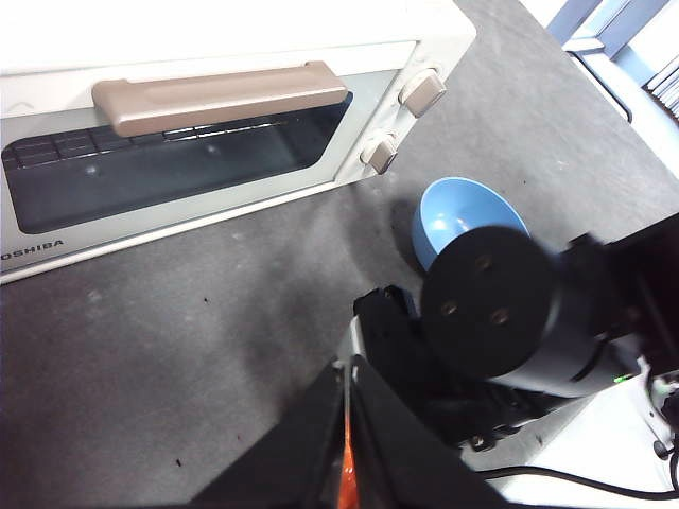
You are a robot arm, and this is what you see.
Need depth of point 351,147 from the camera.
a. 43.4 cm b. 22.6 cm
a
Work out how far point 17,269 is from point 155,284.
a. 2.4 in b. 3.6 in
b
